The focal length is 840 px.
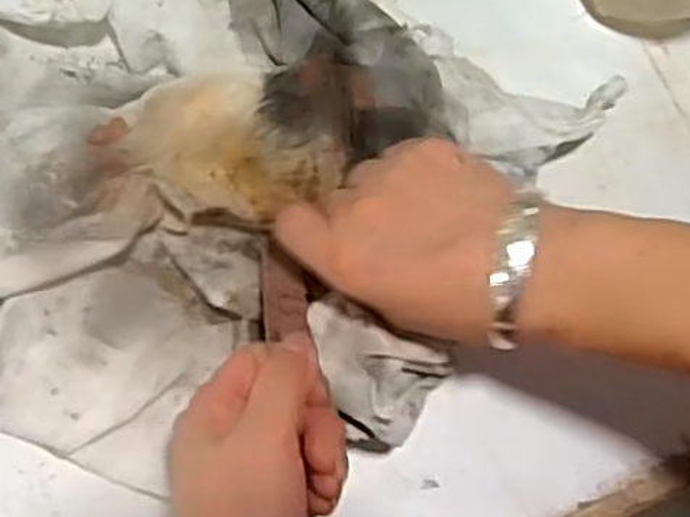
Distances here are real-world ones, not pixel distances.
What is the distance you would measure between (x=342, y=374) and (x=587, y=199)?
0.585ft

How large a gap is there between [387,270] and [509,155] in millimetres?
117

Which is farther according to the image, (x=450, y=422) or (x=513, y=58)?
(x=513, y=58)

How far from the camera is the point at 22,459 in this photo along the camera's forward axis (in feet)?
1.265

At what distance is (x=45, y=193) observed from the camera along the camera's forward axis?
0.377 meters

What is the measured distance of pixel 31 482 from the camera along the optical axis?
38.5 centimetres

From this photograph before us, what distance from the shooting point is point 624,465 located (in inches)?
16.83

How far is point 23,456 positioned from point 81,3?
222 millimetres

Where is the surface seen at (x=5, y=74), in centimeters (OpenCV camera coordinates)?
(-17.3, -9.3, 39.7)

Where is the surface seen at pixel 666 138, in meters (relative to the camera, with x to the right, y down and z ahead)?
(0.165, -0.066, 0.466)

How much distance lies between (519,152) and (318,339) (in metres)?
0.139

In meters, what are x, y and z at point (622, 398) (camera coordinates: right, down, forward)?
(0.161, 0.080, 0.549)

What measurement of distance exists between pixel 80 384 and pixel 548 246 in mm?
212

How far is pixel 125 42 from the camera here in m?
0.407

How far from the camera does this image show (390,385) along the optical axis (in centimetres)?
37.2

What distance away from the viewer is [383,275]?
1.115 feet

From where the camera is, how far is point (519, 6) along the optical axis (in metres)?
0.473

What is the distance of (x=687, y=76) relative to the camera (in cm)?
47.2

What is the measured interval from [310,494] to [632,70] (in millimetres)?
286
